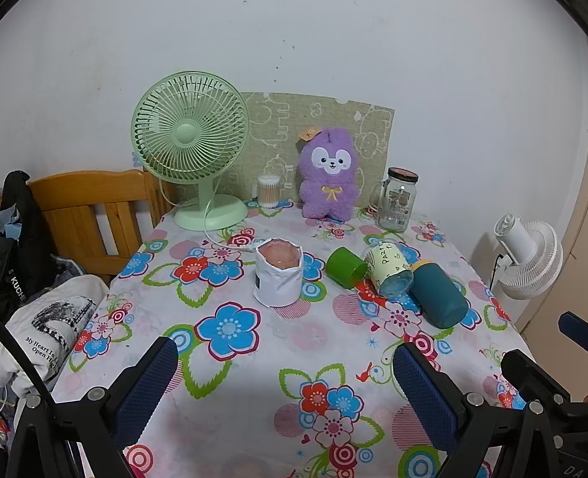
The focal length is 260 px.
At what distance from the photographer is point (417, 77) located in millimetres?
528

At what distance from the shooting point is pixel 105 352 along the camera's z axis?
242mm

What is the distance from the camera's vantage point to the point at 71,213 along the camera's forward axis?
60.8 cm

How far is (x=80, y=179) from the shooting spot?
1.833ft

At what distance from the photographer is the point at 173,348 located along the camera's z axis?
96 millimetres

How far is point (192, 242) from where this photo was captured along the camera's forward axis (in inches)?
18.90

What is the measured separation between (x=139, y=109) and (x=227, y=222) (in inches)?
11.91

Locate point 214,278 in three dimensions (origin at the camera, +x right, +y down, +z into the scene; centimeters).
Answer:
(-12.6, 6.2, 39.4)

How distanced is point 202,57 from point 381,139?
0.50 metres

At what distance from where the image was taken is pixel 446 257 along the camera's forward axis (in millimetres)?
510

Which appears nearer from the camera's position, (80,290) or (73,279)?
(80,290)

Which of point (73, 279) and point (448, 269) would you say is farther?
point (73, 279)

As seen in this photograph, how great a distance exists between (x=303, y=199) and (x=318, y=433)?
1.607 ft

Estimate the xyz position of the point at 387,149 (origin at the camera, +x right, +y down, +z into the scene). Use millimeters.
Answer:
(248, -242, 632)

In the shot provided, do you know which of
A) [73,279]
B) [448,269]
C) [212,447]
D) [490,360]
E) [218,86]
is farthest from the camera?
[73,279]

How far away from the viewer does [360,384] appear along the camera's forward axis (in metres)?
0.25

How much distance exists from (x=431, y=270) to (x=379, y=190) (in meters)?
0.37

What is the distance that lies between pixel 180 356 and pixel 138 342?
0.07 meters

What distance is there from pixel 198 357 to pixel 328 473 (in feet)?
0.64

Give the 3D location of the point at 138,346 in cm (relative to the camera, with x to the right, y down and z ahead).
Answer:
(-19.6, 13.1, 26.3)

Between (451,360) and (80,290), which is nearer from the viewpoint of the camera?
(451,360)

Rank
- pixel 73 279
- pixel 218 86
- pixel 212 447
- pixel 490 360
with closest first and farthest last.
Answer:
pixel 212 447
pixel 490 360
pixel 218 86
pixel 73 279

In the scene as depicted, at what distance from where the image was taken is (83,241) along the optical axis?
2.179 feet
